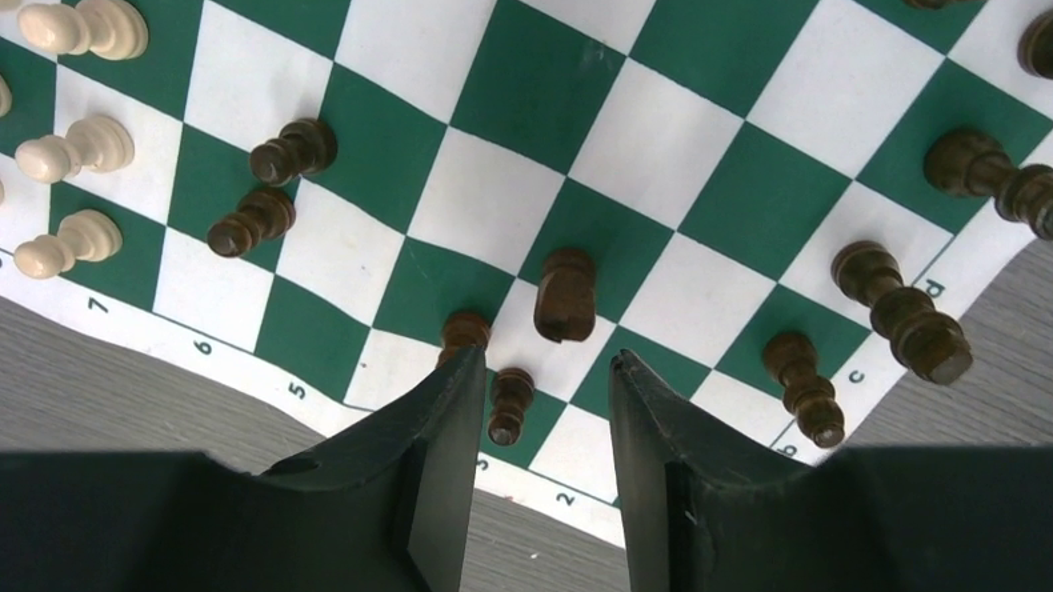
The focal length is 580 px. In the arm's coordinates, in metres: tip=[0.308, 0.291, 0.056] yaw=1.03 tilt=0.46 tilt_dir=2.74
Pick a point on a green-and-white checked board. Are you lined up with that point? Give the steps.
Green-and-white checked board: pixel (672, 115)
Where the gripper would land: (544, 345)
Gap right in the picture ≈ 0.033 m
Gap up in the picture ≈ 0.056 m
Picture right, in the arm's axes = (cos(yaw), sin(yaw)) = (cos(1.03), sin(1.03)) = (0.515, 0.857)
Picture up, in the arm's axes = (-sin(yaw), cos(yaw)) = (-0.857, 0.515)
Move = gap right × picture right + gap up × picture up = 0.033 × (0.515, 0.857) + 0.056 × (-0.857, 0.515) = (-0.031, 0.057) m
Goal = tip + move = (0.308, 0.291) + (-0.031, 0.057) = (0.277, 0.348) m
Distance to move = √((-0.031)² + 0.057²) = 0.065 m
Lined up (within 0.02 m)? 0.065 ≥ 0.02, so no
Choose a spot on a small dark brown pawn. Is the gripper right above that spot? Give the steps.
Small dark brown pawn: pixel (260, 220)
Where the gripper would land: (544, 345)
Gap right in the picture ≈ -0.086 m
Gap up in the picture ≈ 0.027 m
Picture right, in the arm's axes = (cos(yaw), sin(yaw)) = (cos(1.03), sin(1.03)) = (0.515, 0.857)
Picture up, in the arm's axes = (-sin(yaw), cos(yaw)) = (-0.857, 0.515)
Move = gap right × picture right + gap up × picture up = -0.086 × (0.515, 0.857) + 0.027 × (-0.857, 0.515) = (-0.067, -0.060) m
Goal = tip + move = (0.308, 0.291) + (-0.067, -0.060) = (0.241, 0.231) m
Distance to move = √((-0.067)² + (-0.060)²) = 0.090 m
Lined up (within 0.02 m)? 0.090 ≥ 0.02, so no
